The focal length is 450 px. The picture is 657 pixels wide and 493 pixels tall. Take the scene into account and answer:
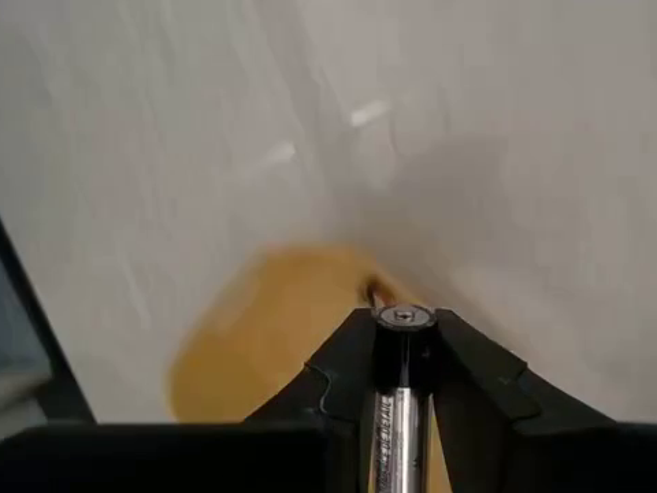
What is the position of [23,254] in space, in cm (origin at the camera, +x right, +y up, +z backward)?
(-18.2, -0.5, -27.8)

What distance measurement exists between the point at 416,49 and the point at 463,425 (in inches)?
6.58

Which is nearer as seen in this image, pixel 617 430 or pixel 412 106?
pixel 617 430

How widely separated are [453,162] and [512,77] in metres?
0.04

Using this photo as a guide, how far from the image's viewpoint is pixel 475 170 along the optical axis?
0.19 m

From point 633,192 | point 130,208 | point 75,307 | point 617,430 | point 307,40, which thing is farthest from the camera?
point 75,307

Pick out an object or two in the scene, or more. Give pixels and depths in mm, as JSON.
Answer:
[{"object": "silvery battery", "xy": [396, 397], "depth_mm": 90}]

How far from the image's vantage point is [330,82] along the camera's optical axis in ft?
0.68

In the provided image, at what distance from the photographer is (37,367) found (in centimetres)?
29.1

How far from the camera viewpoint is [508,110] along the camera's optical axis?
18.6 cm

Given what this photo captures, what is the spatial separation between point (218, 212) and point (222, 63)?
0.241 ft

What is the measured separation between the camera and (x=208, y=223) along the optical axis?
0.782ft

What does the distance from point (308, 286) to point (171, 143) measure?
0.10 m

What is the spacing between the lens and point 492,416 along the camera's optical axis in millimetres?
62

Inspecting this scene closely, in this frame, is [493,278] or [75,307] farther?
[75,307]

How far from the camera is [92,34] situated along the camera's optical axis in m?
0.24

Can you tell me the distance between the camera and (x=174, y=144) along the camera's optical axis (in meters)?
0.24

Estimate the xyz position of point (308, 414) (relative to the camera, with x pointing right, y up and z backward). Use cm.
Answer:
(-0.3, -2.2, -5.8)
